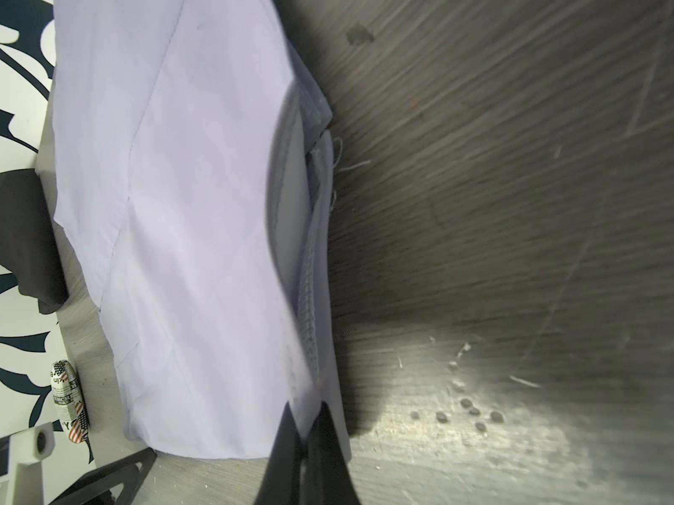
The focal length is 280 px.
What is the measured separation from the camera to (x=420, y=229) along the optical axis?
10.6cm

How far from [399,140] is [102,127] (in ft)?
0.913

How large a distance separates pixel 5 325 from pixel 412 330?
2.886 feet

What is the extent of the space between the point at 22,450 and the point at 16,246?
0.397 metres

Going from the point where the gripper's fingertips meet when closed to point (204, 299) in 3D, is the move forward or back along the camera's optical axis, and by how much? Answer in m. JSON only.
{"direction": "forward", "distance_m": 0.067}

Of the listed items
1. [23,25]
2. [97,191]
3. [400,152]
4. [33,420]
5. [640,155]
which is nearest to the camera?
[640,155]

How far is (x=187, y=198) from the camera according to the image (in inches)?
6.14

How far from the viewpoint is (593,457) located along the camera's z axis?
0.088 metres

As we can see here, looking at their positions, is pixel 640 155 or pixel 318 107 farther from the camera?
pixel 318 107

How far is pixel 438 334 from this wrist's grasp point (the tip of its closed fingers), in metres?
0.054

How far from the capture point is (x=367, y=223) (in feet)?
0.383

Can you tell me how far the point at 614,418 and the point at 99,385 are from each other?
0.601m

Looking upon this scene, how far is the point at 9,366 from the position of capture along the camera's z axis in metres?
0.538

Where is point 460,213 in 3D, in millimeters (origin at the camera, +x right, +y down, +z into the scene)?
(40, -12, 98)

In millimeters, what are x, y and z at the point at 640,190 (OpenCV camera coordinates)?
(72, -14, 76)

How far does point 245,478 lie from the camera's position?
0.182m

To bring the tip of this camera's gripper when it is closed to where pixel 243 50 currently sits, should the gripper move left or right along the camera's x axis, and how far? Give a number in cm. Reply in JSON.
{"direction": "left", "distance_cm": 3.0}

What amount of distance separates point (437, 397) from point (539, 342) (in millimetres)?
40

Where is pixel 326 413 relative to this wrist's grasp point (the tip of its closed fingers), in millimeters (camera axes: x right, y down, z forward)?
(7, -6, -9)

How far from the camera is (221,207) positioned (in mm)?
139

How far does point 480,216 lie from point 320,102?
7.4cm

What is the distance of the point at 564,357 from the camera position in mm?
89

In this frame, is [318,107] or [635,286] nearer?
[635,286]

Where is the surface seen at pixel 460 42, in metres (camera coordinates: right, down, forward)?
(0.037, -0.060, 0.091)

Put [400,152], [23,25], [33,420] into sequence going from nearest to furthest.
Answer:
[400,152]
[23,25]
[33,420]

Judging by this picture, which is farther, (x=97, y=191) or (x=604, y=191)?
(x=97, y=191)

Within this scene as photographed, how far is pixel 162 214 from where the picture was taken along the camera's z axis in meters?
0.177
